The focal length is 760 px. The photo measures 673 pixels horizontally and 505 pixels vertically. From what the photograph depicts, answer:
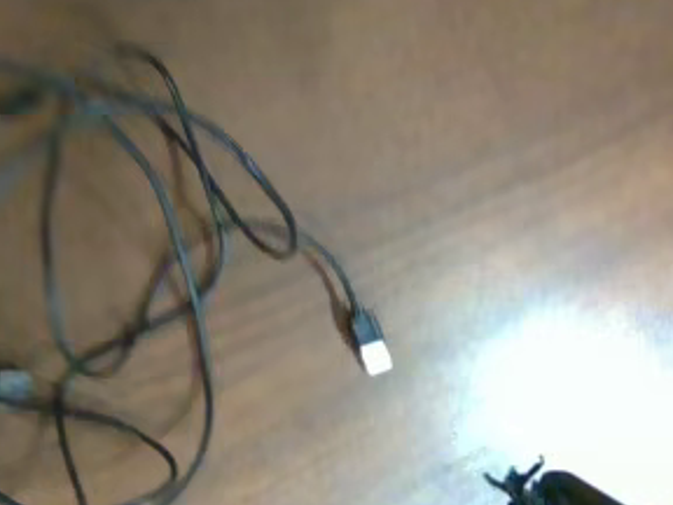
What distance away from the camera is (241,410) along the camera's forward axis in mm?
384

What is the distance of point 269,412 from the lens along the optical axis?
15.34 inches

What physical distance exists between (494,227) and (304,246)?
0.119 m

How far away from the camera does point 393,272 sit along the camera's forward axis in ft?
1.401

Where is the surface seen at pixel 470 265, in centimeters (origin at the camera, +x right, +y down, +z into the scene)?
(7.4, 0.7, 44.8)

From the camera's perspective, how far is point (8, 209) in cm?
34.6

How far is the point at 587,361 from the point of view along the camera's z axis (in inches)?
18.64

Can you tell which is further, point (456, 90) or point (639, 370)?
point (639, 370)

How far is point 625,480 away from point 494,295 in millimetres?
137

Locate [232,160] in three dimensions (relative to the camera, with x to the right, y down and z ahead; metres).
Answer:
(-0.055, -0.049, 0.396)

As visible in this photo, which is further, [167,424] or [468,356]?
[468,356]

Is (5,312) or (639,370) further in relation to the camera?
(639,370)

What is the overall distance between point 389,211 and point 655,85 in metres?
0.214

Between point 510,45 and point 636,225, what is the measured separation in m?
0.137

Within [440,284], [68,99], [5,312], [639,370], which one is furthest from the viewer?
[639,370]

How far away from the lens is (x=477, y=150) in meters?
0.458

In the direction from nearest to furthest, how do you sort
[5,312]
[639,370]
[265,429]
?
[5,312] < [265,429] < [639,370]

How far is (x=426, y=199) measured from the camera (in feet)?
1.444

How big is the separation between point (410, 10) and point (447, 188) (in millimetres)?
106

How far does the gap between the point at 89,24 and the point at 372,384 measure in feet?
0.786

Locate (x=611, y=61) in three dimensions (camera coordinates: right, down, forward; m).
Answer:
(0.171, -0.121, 0.506)

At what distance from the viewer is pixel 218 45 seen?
15.70 inches

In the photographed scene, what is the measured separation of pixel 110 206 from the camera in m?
0.367
